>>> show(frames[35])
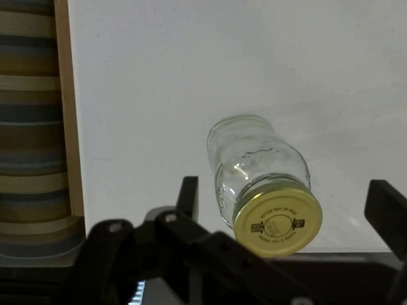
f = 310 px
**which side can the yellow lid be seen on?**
Right.

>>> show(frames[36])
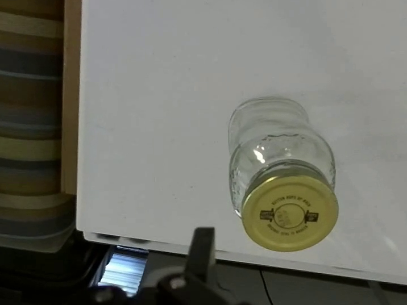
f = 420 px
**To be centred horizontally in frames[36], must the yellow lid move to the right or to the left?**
Left.

